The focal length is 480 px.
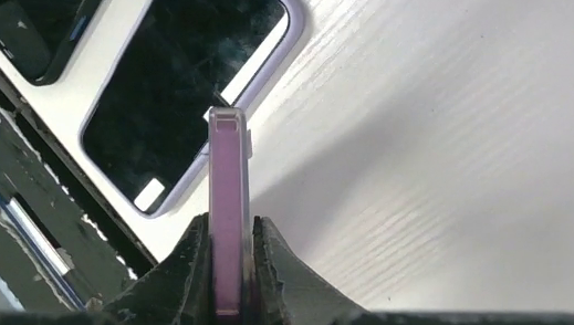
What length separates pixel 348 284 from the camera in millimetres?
248

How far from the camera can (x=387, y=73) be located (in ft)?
0.721

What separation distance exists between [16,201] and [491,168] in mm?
311

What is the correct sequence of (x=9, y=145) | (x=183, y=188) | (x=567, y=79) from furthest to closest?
(x=9, y=145) > (x=183, y=188) > (x=567, y=79)

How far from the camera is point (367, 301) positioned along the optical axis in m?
0.246

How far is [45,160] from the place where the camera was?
31.5 cm

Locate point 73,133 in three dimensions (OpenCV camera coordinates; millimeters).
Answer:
(-139, -19, 299)

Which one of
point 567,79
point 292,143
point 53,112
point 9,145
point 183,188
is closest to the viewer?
point 567,79

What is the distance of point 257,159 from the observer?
9.95 inches

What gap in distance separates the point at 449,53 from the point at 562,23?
4.0cm

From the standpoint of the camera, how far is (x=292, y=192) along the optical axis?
0.817 ft

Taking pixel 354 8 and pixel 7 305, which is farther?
pixel 7 305

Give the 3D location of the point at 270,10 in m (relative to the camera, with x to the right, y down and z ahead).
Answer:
(-0.008, -0.071, 0.224)

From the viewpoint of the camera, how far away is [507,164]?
21.0 centimetres

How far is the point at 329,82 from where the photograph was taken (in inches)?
9.07

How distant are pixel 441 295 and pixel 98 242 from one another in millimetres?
214

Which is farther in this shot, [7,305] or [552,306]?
[7,305]

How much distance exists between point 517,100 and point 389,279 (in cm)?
10.0

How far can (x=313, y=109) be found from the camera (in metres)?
0.236

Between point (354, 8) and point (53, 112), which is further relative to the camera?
point (53, 112)

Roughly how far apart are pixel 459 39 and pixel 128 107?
0.173 metres

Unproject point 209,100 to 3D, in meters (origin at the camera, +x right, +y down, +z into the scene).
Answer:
(-0.041, -0.032, 0.246)

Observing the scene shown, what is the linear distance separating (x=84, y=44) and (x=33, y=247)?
156 mm
